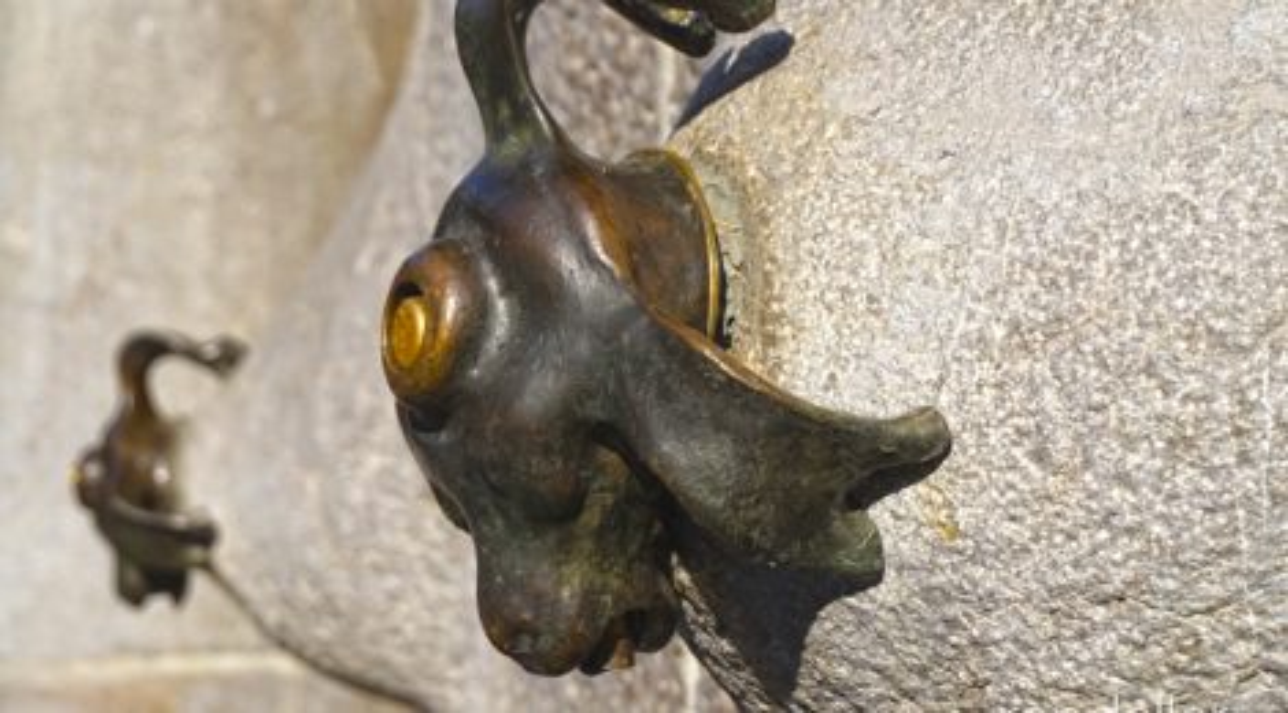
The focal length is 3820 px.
Operator: How far off is the bronze sculpture at pixel x=149, y=475 from whoever took this picture? Measure in metres. Leave out the unit.
Robot: 3.38
Operator: The surface at x=746, y=519 and the surface at x=182, y=300: which one is nearer to the camera?
Robot: surface at x=746, y=519
Operator: Find the distance between the surface at x=946, y=508 and the camera. Measure in metres. Leave out the unit.
Robot: 2.10
Operator: Let me know the depth of the surface at x=1075, y=61. Measure in metres. Leave out the unit.
Robot: 2.09
Operator: Give the 3D distance separating the surface at x=1075, y=61 and the bronze sculpture at pixel x=149, y=475. Measure in metres. Leave out the unit.
Robot: 1.48
Operator: how far between the surface at x=946, y=508 and the surface at x=746, y=519
Measure in metres. Leave out the unit.
Robot: 0.11
